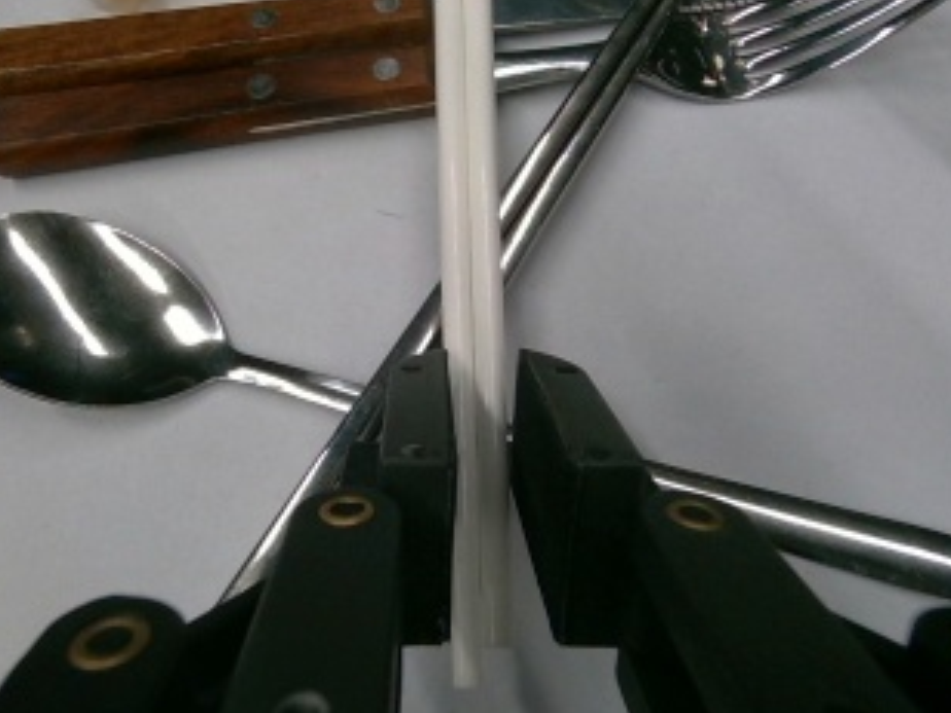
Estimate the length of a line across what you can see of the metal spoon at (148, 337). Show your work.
True span ≈ 2.9 cm
Edges: (132, 404), (168, 257)
Span in the image = √((168 - 132)² + (404 - 257)²) = 151 px
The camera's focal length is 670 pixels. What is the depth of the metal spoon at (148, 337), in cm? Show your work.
Distance = focal length × true span / span in the image = 670 × 2.9 / 151 = 12.9 cm
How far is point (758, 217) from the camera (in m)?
0.130
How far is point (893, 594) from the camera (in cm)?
10.5
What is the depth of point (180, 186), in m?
0.143
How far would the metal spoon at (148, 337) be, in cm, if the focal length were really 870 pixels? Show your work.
Distance = focal length × true span / span in the image = 870 × 2.9 / 151 = 16.7 cm
